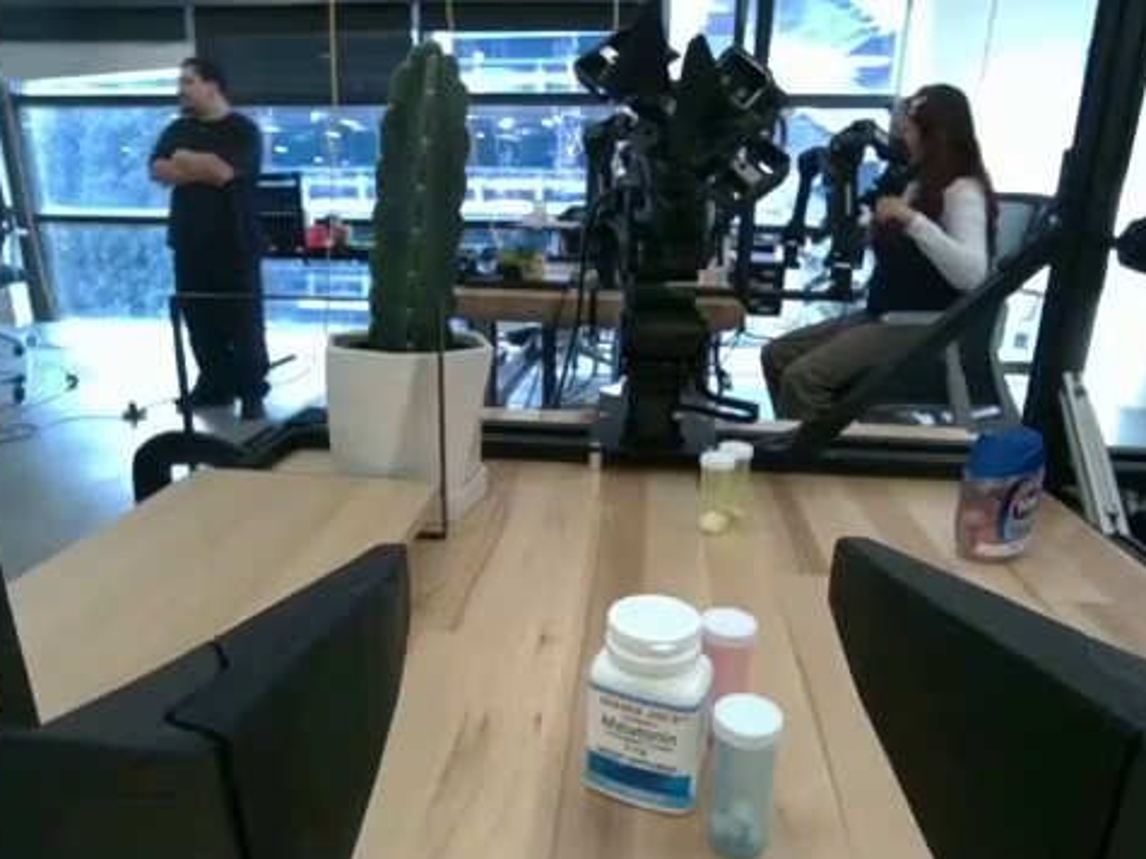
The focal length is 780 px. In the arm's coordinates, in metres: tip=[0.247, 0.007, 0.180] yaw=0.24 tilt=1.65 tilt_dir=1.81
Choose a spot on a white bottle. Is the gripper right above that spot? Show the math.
White bottle: at (651, 670)
Spot straight below the gripper: below the image
Offset right in the image: about 0.032 m
Offset up in the image: about 0.176 m
Image right, in the arm's axes = (cos(yaw), sin(yaw)) = (cos(0.24), sin(0.24)) = (0.971, 0.238)
Image up, in the arm's axes = (-sin(yaw), cos(yaw)) = (-0.238, 0.971)
Move = offset right * image right + offset up * image up = 0.032 * (0.971, 0.238) + 0.176 * (-0.238, 0.971) = (-0.011, 0.179) m
Goal = tip + move = (0.247, 0.007) + (-0.011, 0.179) = (0.236, 0.186) m
Length of the move = sqrt((-0.011)^2 + 0.179^2) = 0.179 m
Lined up (within 0.02 m)? 0.179 >= 0.02, so no
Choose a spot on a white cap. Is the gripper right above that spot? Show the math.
White cap: at (747, 718)
Spot straight below the gripper: below the image
Offset right in the image: about 0.067 m
Offset up in the image: about 0.158 m
Image right, in the arm's axes = (cos(yaw), sin(yaw)) = (cos(0.24), sin(0.24)) = (0.971, 0.238)
Image up, in the arm's axes = (-sin(yaw), cos(yaw)) = (-0.238, 0.971)
Move = offset right * image right + offset up * image up = 0.067 * (0.971, 0.238) + 0.158 * (-0.238, 0.971) = (0.027, 0.169) m
Goal = tip + move = (0.247, 0.007) + (0.027, 0.169) = (0.274, 0.176) m
Length of the move = sqrt(0.027^2 + 0.169^2) = 0.171 m
Lined up (within 0.02 m)? 0.171 >= 0.02, so no
